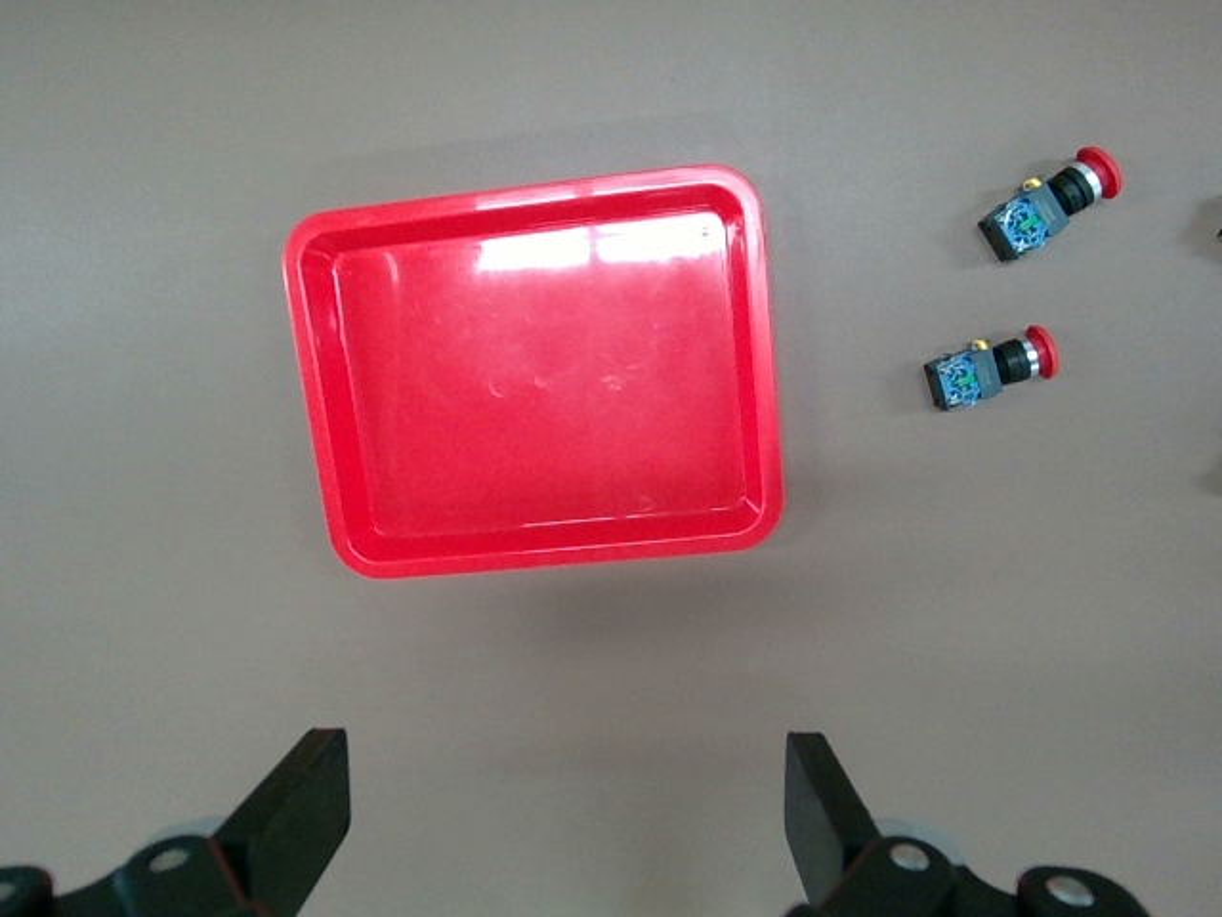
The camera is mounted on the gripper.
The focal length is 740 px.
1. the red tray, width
About 33.4cm
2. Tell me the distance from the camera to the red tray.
About 54.3cm
